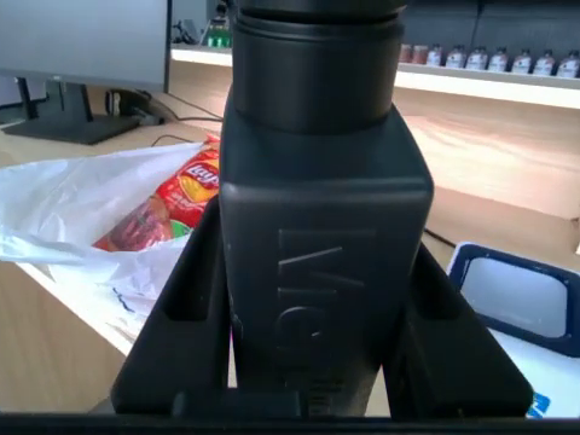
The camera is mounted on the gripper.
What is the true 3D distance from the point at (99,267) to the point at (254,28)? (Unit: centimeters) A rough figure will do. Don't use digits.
twenty-five centimetres

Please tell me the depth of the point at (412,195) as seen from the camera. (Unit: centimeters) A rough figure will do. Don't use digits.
six centimetres

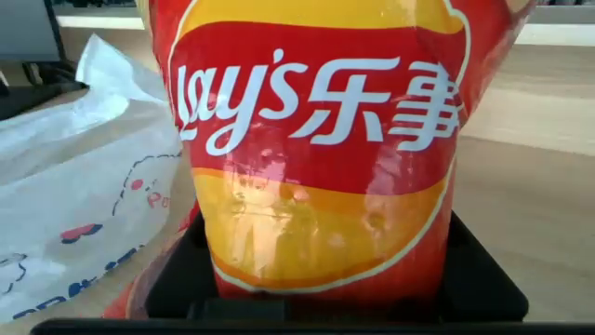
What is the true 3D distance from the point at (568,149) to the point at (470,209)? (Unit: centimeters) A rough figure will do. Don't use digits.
twenty centimetres

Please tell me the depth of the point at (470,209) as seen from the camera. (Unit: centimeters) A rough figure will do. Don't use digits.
thirty-four centimetres

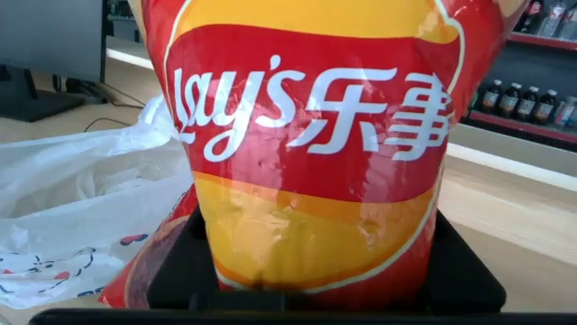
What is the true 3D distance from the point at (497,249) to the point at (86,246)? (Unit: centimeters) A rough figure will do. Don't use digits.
fifty-nine centimetres

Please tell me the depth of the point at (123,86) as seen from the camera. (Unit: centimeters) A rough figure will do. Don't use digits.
eighty-one centimetres

